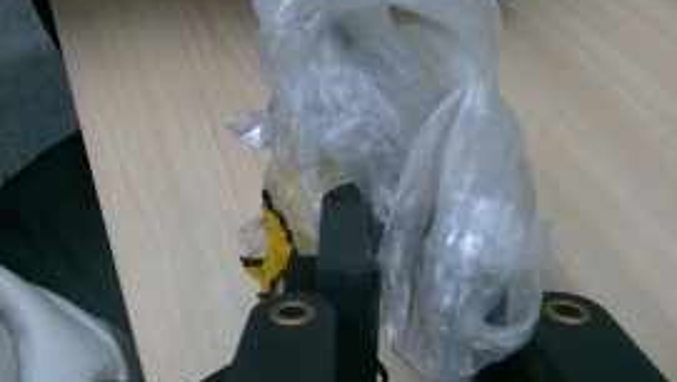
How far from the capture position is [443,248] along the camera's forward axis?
0.073m

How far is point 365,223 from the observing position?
0.087 meters

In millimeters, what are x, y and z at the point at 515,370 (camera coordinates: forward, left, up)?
(73, -24, -24)

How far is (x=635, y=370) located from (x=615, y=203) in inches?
5.27

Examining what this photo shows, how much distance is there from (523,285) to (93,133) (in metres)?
0.210

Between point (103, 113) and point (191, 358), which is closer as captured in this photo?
point (191, 358)

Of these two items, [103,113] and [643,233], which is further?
[103,113]

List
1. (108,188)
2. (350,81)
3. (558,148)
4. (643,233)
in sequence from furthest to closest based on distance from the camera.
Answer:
(108,188) → (558,148) → (643,233) → (350,81)

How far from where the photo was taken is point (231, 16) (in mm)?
260

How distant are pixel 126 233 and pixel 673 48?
8.74 inches

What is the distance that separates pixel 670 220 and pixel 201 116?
17.9 cm

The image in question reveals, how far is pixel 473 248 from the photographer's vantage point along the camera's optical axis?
7.2cm

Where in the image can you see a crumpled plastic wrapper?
(408, 126)

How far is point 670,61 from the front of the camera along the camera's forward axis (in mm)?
206

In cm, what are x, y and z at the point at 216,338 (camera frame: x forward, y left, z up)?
(17.7, 3.9, -4.8)

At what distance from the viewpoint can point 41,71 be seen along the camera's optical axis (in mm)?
1237

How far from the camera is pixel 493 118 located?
0.263 ft

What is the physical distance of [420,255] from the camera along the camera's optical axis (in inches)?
3.14
